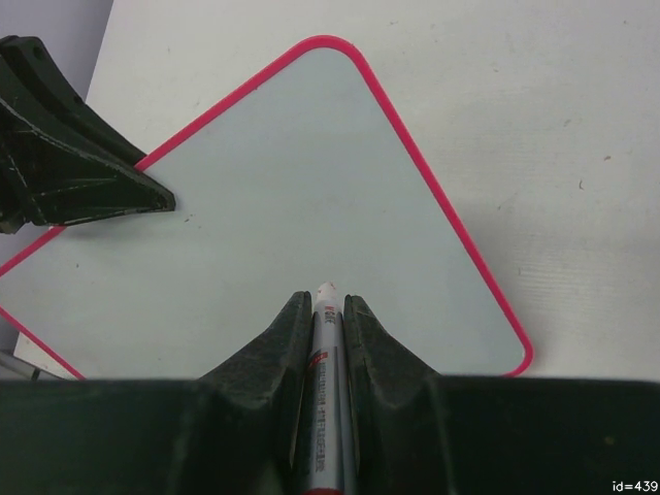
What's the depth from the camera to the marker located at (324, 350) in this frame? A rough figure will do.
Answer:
Approximately 11cm.
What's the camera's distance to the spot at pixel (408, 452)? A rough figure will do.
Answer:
Approximately 4cm.
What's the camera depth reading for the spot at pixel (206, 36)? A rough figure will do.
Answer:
Approximately 65cm.
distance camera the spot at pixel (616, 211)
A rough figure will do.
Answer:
Approximately 34cm.
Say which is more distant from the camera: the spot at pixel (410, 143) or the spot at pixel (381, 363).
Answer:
The spot at pixel (410, 143).
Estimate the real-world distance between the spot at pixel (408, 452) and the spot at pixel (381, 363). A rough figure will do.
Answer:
Approximately 4cm.
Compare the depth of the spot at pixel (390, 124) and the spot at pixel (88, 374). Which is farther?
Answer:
The spot at pixel (88, 374).
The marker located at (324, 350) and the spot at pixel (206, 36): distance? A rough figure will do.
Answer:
Approximately 66cm.
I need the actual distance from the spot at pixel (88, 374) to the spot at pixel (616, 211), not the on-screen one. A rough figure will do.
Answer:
Approximately 47cm.
